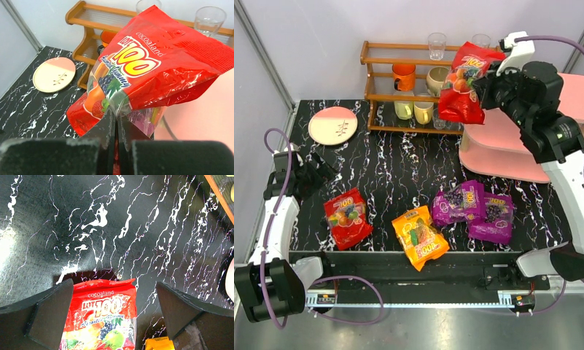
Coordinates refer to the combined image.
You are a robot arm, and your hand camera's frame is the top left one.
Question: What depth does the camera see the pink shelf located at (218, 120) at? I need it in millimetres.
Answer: Around 233 millimetres

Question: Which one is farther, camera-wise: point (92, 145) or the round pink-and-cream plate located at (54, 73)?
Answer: The round pink-and-cream plate located at (54, 73)

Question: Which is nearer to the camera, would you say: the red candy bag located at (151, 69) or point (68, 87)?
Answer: The red candy bag located at (151, 69)

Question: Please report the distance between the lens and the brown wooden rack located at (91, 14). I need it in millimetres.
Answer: Around 575 millimetres

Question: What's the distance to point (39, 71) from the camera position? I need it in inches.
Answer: Around 32.0 inches

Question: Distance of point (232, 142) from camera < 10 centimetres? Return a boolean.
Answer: False

